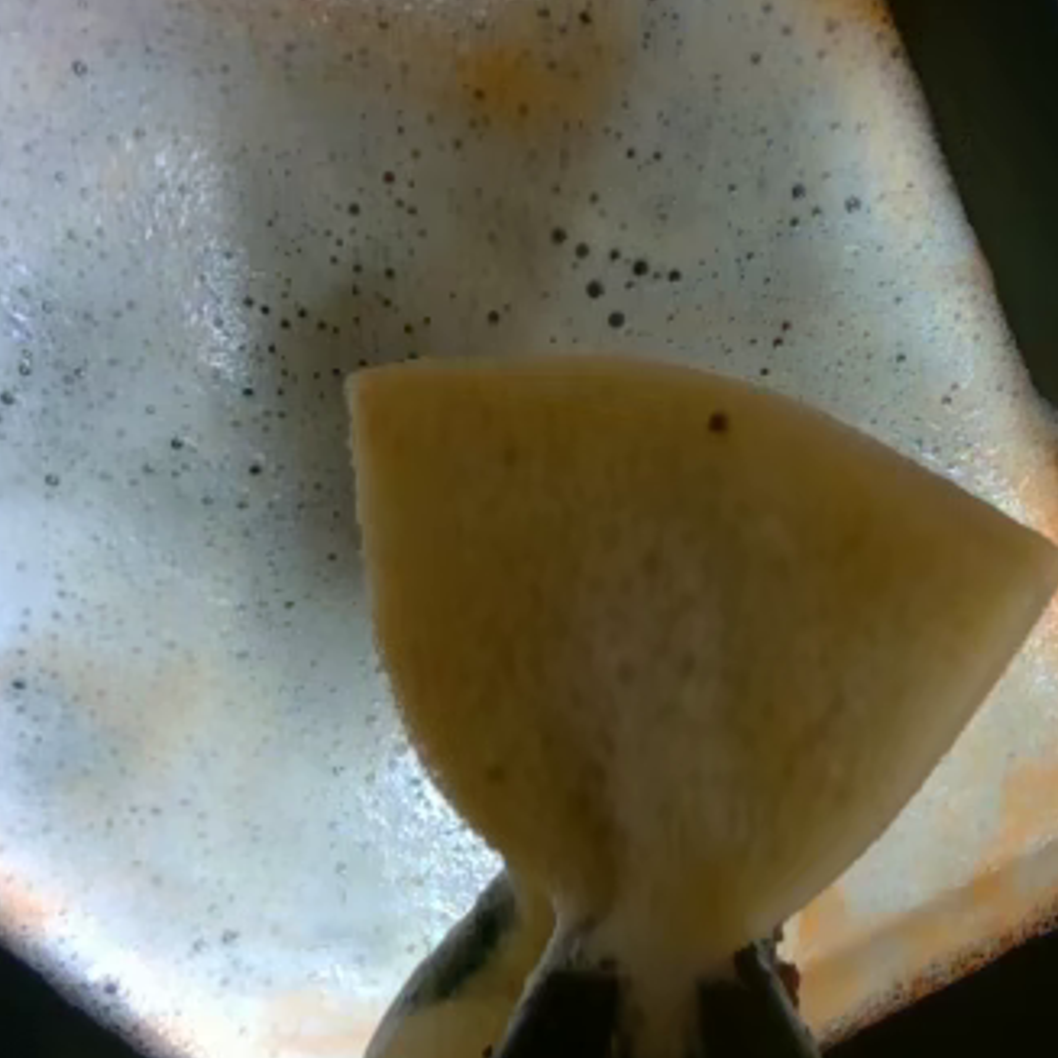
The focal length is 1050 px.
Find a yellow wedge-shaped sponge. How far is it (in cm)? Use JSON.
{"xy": [681, 629], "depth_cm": 8.5}
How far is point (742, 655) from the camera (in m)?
0.085
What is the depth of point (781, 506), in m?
0.087
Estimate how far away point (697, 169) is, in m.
0.129
